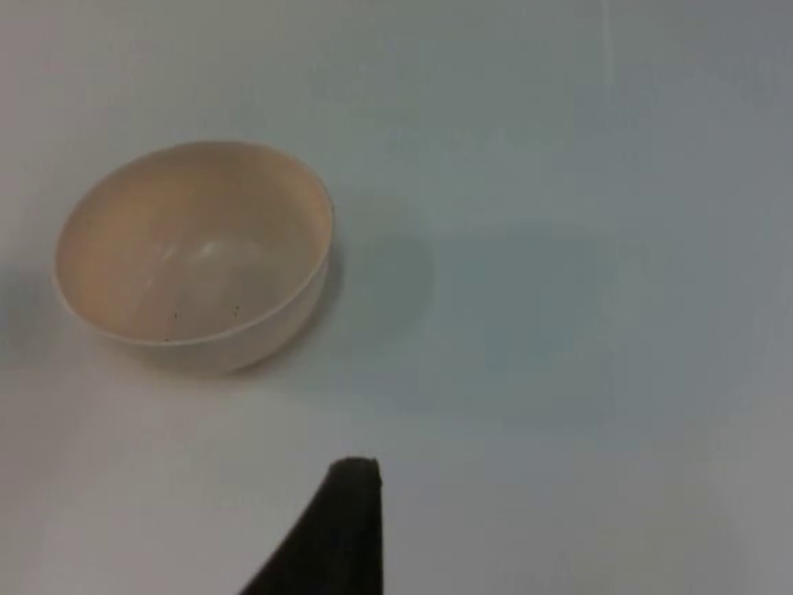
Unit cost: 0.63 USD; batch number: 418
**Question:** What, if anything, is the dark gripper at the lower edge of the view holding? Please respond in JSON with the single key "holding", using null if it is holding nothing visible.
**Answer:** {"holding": null}

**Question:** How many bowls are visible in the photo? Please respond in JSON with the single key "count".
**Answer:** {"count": 1}

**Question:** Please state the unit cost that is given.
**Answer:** The unit cost is 0.63 USD.

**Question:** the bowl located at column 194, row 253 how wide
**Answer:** My estimate is 14.1 centimeters.

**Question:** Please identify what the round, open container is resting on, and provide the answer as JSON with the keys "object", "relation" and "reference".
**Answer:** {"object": "bowl", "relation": "on", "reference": "pale, flat surface"}

